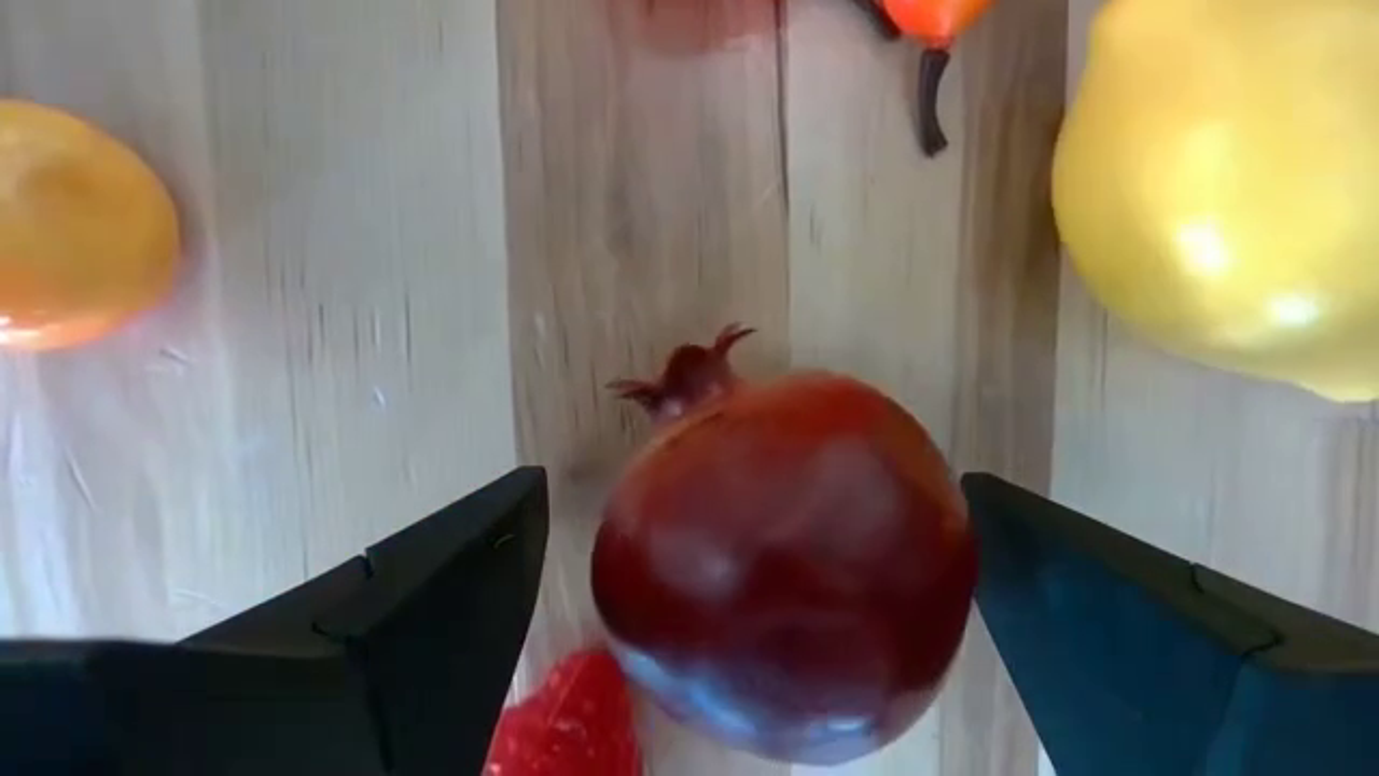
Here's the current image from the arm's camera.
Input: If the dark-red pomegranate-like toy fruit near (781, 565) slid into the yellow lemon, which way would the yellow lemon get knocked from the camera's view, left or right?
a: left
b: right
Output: b
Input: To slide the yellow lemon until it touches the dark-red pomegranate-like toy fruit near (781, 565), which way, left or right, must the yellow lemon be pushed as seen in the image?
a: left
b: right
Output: a
